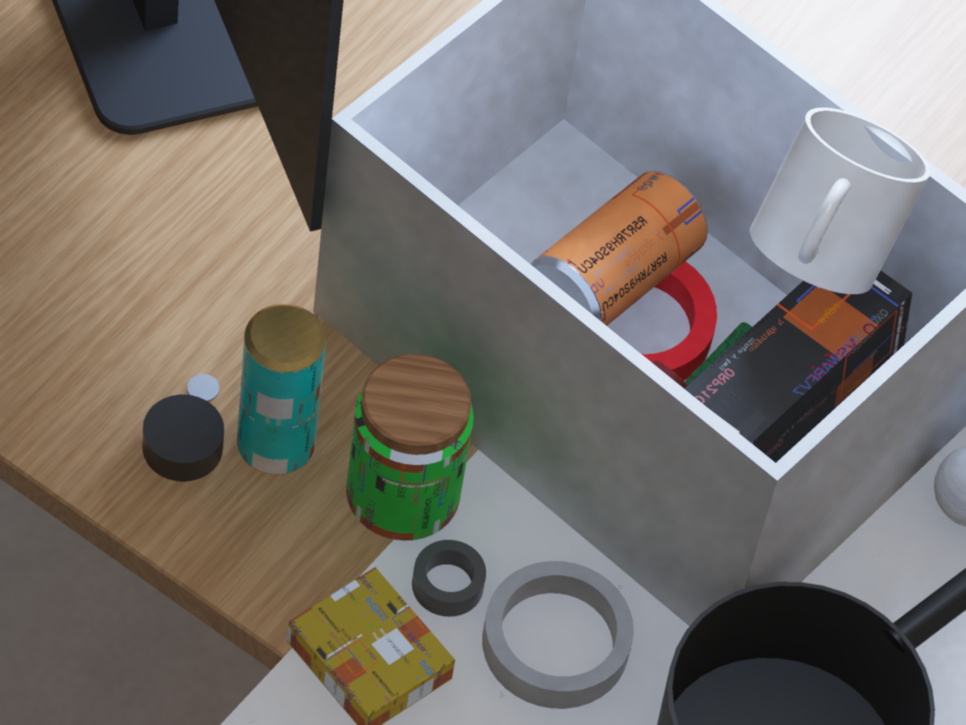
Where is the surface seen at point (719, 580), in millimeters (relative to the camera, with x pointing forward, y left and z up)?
(2353, -153, -141)

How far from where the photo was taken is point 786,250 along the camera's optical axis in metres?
2.34

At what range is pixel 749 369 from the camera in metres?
2.37

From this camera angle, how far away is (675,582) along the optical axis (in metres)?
2.40

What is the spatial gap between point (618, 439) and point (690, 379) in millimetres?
159

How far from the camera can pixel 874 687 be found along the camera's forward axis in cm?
237.8

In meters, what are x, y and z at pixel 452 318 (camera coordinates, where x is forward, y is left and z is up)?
(2.395, 0.020, 0.029)

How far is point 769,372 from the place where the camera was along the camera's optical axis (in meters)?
2.36

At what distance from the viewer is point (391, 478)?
236.6 cm

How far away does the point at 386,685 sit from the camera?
92.17 inches

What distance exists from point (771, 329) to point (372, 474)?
27.8cm

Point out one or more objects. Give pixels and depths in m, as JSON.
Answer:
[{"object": "cylinder", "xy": [183, 437], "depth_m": 2.436}, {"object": "jar", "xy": [409, 447], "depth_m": 2.337}]

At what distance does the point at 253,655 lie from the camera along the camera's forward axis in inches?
94.66

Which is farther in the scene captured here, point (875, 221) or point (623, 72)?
point (623, 72)

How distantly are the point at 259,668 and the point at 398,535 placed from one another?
91.4 centimetres

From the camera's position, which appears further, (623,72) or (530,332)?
(623,72)

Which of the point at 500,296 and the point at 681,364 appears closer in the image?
the point at 500,296

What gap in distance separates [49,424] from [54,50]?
0.32 metres
